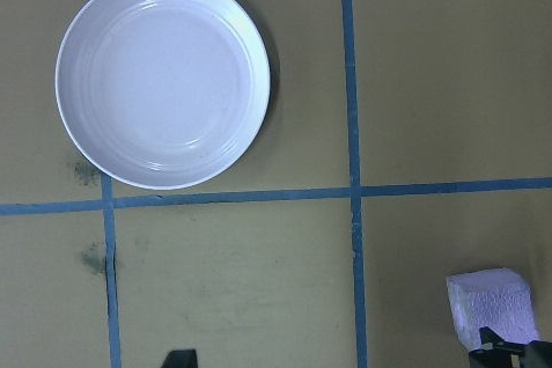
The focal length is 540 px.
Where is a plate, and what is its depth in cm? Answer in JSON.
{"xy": [163, 80], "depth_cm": 51.4}
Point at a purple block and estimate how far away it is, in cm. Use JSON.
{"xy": [492, 308], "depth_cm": 45.1}
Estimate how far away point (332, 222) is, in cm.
51.5
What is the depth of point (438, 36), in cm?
50.9
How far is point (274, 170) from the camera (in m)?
0.515
